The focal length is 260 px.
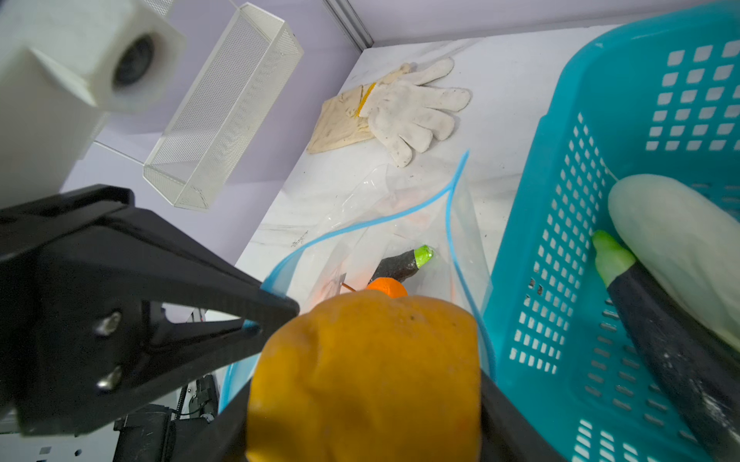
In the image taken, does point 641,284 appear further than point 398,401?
Yes

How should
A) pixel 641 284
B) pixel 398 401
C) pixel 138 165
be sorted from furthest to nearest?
pixel 138 165 > pixel 641 284 > pixel 398 401

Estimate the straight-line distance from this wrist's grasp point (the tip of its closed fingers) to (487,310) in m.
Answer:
0.098

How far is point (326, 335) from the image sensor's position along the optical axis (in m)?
0.074

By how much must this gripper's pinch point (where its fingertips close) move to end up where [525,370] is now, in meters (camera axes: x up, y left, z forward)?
(-0.039, -0.105, 0.074)

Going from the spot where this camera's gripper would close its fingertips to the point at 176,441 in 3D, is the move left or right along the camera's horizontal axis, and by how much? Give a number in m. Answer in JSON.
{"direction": "left", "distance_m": 0.043}

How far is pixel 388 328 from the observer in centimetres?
7.5

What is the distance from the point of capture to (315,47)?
582mm

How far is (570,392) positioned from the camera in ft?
0.636

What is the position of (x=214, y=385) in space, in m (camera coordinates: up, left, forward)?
(-0.237, 0.236, 0.405)

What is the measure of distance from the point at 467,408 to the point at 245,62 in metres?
0.603

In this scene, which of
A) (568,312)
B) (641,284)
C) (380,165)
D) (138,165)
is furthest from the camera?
(138,165)

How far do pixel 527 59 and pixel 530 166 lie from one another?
0.783 ft

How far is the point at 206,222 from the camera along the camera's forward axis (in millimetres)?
579

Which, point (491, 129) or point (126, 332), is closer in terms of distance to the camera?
point (126, 332)

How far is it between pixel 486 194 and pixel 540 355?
166 mm

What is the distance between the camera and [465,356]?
74 mm

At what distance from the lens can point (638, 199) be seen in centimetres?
17.7

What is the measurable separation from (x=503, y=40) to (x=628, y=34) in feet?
0.772

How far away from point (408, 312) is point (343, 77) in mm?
673

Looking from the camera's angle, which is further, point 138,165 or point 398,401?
point 138,165

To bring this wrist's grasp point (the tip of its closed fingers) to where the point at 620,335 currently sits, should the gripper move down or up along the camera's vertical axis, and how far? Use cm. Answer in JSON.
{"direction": "down", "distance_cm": 2.7}

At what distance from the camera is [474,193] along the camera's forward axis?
0.305 meters

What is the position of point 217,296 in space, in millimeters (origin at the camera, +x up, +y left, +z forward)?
(-25, 55, 97)

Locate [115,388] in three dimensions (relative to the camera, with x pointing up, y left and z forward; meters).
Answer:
(-0.055, 0.089, 0.093)

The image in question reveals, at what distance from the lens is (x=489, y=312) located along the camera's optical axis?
15.7 cm
